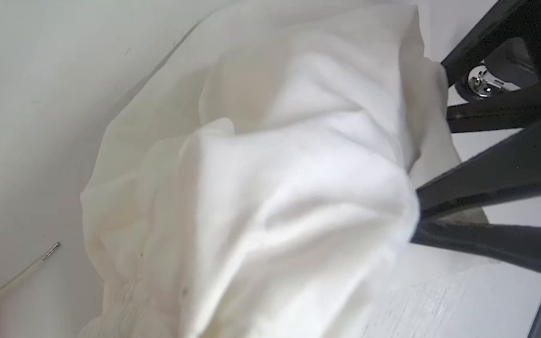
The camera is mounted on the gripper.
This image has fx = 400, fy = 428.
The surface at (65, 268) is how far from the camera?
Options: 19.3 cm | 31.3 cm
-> 31.3 cm
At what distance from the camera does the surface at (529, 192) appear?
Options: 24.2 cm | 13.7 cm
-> 13.7 cm
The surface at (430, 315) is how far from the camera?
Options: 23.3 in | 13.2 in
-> 13.2 in
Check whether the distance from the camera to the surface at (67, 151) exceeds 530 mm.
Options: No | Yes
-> No
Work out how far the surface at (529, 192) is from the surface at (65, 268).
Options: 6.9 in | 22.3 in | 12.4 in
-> 12.4 in
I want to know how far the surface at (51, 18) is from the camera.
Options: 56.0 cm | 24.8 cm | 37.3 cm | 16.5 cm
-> 37.3 cm
